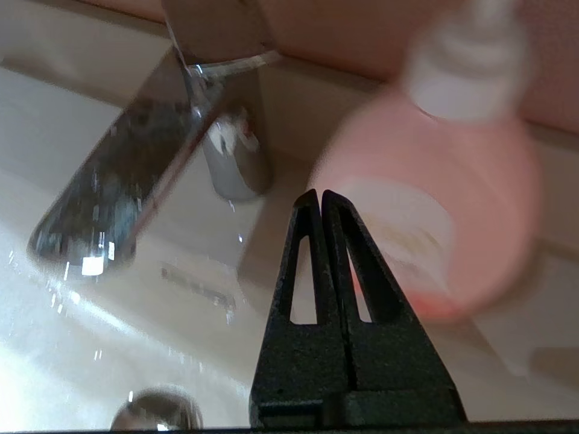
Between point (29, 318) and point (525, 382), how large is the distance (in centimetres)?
38.7

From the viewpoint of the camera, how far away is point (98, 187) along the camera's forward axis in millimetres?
174

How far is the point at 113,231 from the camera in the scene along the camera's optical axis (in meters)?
0.167

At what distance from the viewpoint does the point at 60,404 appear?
31.4 centimetres

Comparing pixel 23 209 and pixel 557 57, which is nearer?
pixel 557 57

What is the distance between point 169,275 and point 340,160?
175 mm

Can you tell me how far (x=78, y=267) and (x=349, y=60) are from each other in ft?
0.582

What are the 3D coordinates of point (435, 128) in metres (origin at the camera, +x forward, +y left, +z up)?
(0.134, -0.051, 0.031)

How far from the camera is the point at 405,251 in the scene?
6.94 inches

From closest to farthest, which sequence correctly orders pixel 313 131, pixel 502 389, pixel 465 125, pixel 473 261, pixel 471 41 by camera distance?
pixel 471 41 < pixel 465 125 < pixel 473 261 < pixel 502 389 < pixel 313 131

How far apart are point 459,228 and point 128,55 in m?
0.280

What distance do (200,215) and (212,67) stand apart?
0.359ft

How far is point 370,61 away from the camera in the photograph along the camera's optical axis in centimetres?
22.0

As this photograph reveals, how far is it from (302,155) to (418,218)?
0.143 m

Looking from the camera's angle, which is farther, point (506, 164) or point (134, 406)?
point (134, 406)

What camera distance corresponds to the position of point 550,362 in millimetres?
210

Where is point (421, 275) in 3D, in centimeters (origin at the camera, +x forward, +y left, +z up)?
(18.7, -6.4, -2.9)

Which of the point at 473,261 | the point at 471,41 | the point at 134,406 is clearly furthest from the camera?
the point at 134,406

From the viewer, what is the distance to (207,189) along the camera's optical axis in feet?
0.941

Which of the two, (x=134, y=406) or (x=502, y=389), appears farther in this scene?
(x=134, y=406)

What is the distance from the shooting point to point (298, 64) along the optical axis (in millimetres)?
240

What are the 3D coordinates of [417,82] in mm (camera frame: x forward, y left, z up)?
(129, -43, 45)

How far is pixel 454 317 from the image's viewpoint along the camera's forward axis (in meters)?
0.221
